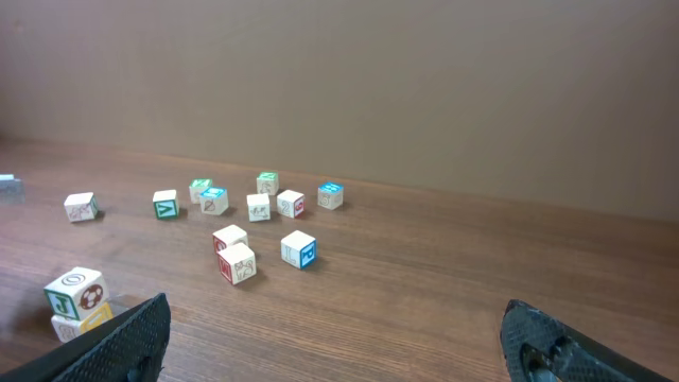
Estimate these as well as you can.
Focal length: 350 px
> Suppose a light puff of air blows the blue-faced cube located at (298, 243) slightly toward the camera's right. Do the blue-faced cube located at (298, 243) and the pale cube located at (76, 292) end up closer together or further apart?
further apart
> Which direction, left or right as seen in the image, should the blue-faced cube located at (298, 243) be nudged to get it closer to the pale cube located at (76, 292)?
left
